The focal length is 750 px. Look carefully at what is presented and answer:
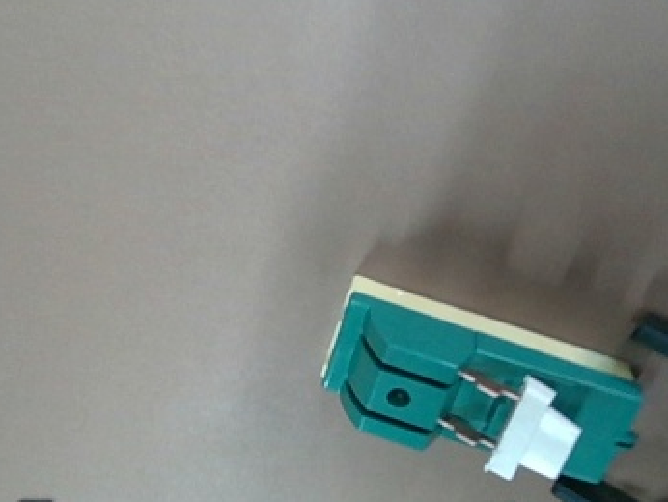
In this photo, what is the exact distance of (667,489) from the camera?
32.6cm

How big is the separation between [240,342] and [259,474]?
70mm

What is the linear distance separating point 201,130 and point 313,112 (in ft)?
0.15

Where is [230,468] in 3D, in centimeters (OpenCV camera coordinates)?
(-5.0, 10.4, 35.5)

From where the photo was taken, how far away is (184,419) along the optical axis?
1.147ft

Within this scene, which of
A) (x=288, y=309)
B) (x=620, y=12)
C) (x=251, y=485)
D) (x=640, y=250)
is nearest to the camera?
(x=620, y=12)

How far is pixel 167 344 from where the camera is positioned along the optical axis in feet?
1.10

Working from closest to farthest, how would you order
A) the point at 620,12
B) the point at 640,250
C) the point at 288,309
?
the point at 620,12, the point at 640,250, the point at 288,309

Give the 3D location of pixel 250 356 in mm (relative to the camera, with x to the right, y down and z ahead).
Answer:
(-38, 47, 332)

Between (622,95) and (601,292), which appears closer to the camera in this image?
(622,95)

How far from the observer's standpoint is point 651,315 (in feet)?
0.94

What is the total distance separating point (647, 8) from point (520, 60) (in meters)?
0.04

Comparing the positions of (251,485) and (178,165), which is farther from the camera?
(251,485)

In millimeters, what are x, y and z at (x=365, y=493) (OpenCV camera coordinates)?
(15, 114, 350)

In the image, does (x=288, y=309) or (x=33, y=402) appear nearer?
(x=288, y=309)

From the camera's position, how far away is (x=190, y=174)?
30.6 centimetres

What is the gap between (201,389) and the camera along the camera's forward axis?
0.34 meters

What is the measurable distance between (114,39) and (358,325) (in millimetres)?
147

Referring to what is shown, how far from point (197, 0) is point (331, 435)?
0.20 meters

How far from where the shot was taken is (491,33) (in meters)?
0.27

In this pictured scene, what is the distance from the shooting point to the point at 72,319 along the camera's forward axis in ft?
1.11

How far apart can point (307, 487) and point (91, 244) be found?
0.15 m

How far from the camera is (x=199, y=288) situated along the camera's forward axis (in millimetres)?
324
